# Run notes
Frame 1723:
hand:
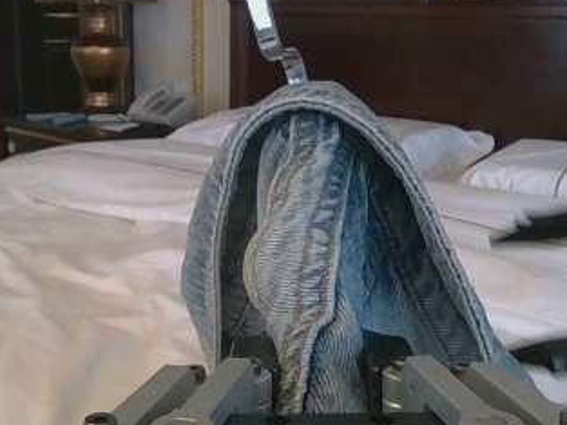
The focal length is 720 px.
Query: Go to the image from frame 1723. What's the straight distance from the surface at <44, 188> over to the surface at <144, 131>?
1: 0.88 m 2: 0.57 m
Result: 1
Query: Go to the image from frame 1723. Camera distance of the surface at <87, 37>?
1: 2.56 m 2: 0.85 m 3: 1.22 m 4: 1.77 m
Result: 1
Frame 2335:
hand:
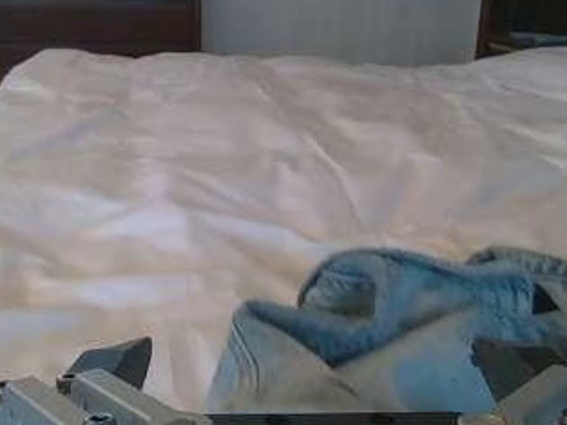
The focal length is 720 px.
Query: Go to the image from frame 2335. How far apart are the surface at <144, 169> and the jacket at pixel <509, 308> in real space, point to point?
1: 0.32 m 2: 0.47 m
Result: 2
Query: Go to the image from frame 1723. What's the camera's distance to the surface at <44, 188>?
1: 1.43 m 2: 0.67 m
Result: 1
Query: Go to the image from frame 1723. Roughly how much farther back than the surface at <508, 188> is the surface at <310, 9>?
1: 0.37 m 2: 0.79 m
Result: 2
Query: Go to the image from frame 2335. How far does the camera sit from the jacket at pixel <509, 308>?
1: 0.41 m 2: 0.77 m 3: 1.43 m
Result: 1
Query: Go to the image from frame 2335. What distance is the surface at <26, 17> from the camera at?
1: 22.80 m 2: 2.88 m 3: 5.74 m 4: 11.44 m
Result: 2
